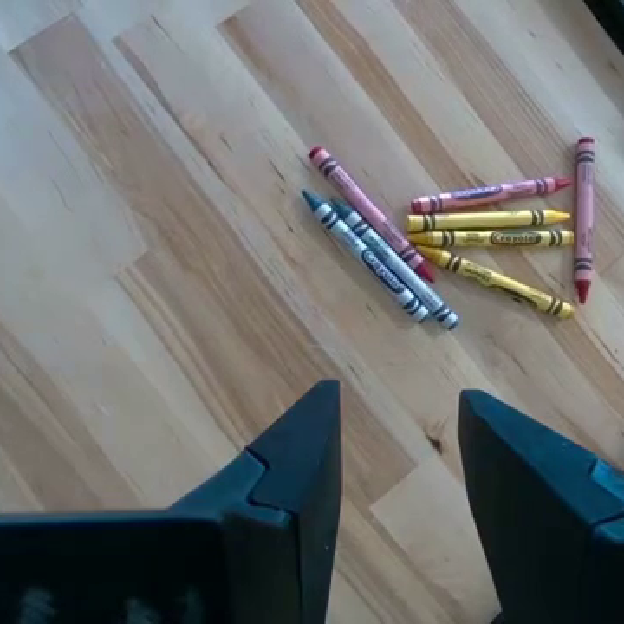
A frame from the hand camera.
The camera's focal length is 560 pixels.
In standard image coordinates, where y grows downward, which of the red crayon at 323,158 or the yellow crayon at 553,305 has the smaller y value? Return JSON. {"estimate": "the red crayon"}
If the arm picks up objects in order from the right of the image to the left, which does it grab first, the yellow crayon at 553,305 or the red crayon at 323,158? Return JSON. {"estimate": "the yellow crayon"}
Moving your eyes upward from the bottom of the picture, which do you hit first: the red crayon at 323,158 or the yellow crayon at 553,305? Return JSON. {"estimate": "the yellow crayon"}
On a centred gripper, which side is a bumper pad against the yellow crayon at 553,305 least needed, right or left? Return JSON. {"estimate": "left"}
